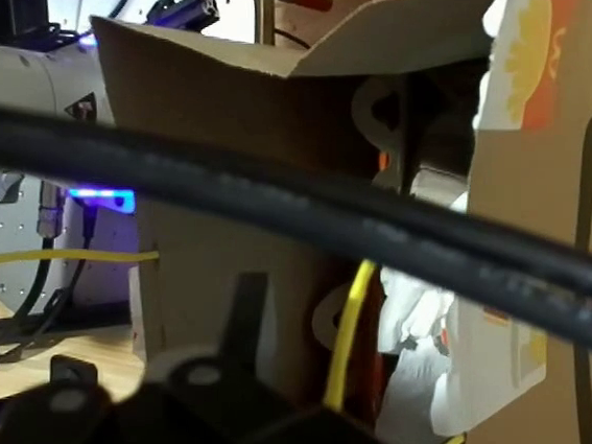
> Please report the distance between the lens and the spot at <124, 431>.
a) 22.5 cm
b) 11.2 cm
b)
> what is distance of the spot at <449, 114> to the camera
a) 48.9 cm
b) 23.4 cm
a)
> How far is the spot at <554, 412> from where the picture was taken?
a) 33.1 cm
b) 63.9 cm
a)
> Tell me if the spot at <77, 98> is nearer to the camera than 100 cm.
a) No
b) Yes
b)
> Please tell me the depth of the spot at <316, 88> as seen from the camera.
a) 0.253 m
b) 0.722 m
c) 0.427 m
c)
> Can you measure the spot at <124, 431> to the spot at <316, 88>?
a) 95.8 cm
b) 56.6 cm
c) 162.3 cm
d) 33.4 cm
d)
